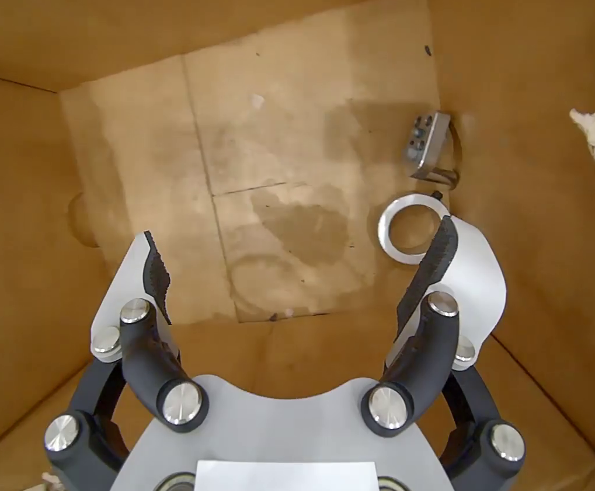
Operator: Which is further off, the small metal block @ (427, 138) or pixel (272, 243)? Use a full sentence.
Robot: Between the small metal block @ (427, 138) and pixel (272, 243), the one lying at greater depth is pixel (272, 243).
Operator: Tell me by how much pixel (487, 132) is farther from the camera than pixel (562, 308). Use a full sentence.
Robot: The front-to-back separation from pixel (562, 308) back to pixel (487, 132) is 1.0 inches.
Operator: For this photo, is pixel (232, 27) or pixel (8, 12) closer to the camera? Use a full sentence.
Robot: Measured from the camera, the closer of pixel (232, 27) and pixel (8, 12) is pixel (8, 12).
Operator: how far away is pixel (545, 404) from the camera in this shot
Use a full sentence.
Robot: Measured from the camera, pixel (545, 404) is 5.0 inches away.
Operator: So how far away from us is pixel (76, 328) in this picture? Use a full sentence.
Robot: Pixel (76, 328) sits 8.5 inches from the camera.
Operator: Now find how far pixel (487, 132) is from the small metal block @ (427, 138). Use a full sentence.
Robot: Measured point to point, the small metal block @ (427, 138) and pixel (487, 132) are 1.4 inches apart.
